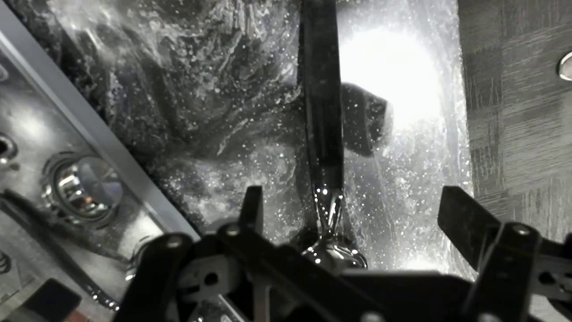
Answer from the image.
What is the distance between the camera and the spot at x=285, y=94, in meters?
about 0.195 m
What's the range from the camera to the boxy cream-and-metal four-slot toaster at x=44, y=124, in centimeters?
about 15.8 cm
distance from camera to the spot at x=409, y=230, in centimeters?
about 24.2 cm
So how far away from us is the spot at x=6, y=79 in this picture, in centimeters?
about 14.8 cm
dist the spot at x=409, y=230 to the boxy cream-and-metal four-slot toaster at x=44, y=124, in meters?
about 0.233 m
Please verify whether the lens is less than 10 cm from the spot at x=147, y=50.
no
